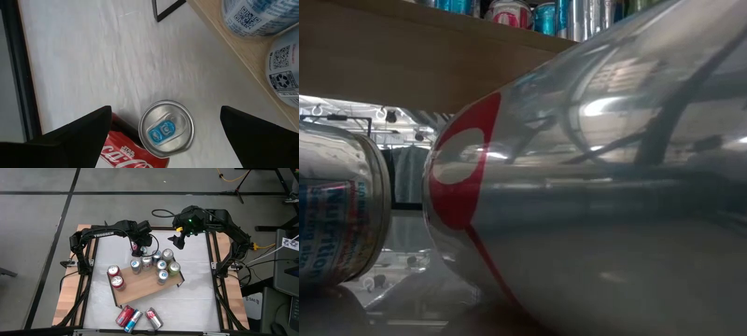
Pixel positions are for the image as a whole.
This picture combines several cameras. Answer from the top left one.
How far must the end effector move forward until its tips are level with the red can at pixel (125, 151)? I'd say 6.7 cm.
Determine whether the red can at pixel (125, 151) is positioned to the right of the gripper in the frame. Nope.
